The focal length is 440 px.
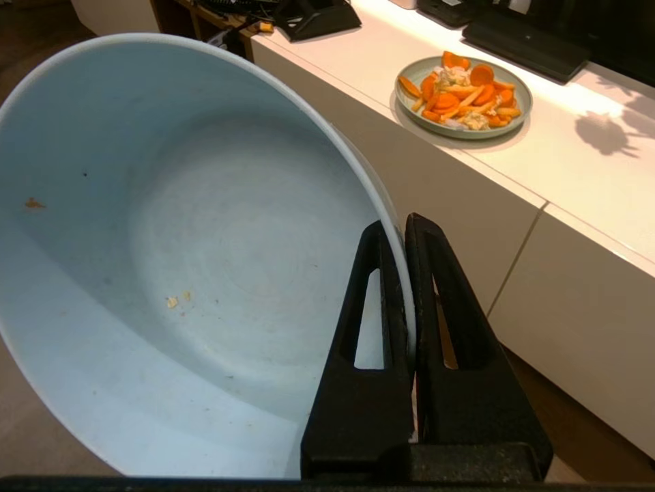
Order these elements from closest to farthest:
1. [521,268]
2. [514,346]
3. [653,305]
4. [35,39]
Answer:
[653,305], [521,268], [514,346], [35,39]

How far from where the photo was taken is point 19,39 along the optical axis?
1692 millimetres

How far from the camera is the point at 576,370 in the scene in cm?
61.8

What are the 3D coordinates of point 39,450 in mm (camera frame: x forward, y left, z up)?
(760, 469, -335)

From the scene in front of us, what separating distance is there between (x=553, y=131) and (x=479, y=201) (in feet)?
0.52

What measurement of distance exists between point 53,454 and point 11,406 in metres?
0.13

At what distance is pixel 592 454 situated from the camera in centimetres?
71.2

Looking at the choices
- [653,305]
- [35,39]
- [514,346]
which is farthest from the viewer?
[35,39]

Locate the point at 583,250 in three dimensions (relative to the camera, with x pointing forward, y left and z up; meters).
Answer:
(0.497, -0.302, -0.006)

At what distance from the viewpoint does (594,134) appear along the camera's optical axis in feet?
1.96

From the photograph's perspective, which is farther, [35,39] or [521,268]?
[35,39]

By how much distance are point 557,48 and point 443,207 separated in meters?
0.35

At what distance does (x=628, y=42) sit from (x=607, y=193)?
358 millimetres

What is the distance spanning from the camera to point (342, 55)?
0.74 meters

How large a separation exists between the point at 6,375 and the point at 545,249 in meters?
0.94

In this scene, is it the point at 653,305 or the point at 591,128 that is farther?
the point at 591,128

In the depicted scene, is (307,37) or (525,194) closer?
(525,194)

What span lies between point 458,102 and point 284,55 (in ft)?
1.02

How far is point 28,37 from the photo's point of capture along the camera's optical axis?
1700mm

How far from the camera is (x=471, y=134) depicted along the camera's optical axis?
568 millimetres

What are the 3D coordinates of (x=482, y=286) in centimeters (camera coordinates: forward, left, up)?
(68.0, -24.6, -6.5)

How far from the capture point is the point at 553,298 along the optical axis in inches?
22.64

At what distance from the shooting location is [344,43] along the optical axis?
765 millimetres
